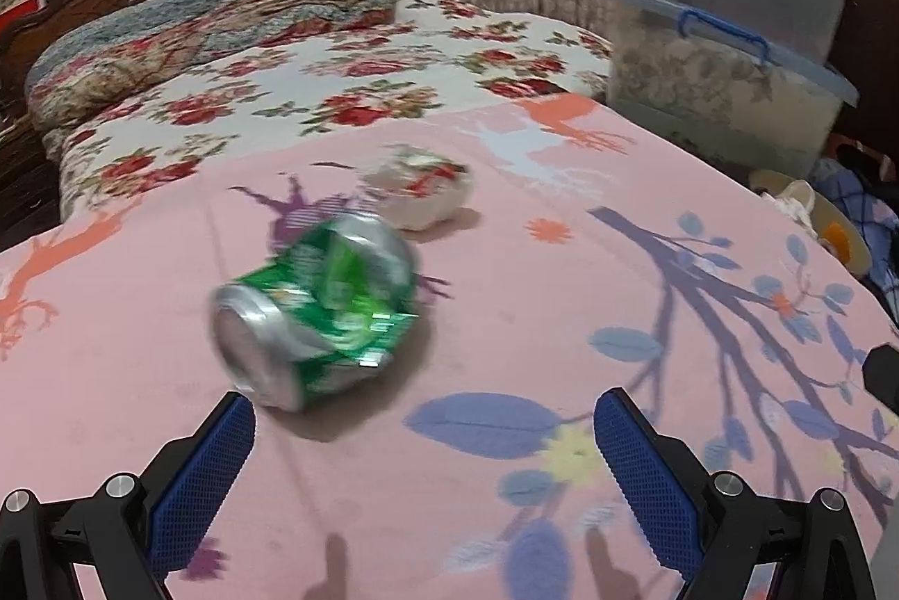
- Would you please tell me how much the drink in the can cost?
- I'm sorry, but I can't tell the price from the photo.
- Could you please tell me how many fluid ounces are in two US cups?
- 16 US fluid ounces
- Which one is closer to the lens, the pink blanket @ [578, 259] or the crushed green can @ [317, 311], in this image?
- The crushed green can.
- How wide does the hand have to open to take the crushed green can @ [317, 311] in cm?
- Approximately 10.7 centimeters.
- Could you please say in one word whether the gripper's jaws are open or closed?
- Open
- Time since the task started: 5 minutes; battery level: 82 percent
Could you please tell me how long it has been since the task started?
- It has been 5 minutes since the task started.
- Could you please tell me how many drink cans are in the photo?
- There is one drink can.
